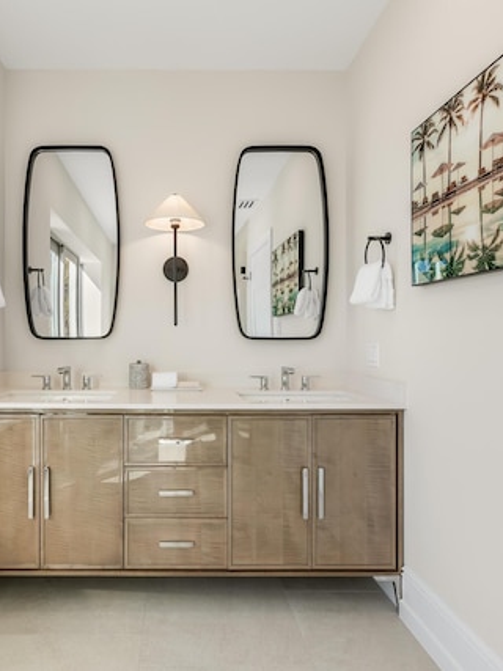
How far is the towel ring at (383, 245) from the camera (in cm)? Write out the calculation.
Opposite edges: (382, 234), (382, 267)
Actual size ≈ 14.2 cm
Apparent size = 267 − 234 = 33 px
Focal length ≈ 540 px
Distance = focal length × actual size / apparent size = 540 × 14.2 / 33 = 232.4 cm
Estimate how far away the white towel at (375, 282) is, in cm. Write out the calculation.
Opposite edges: (378, 260), (378, 309)
Actual size ≈ 20.8 cm
Apparent size = 309 − 260 = 49 px
Distance = focal length × actual size / apparent size = 540 × 20.8 / 49 = 229.2 cm
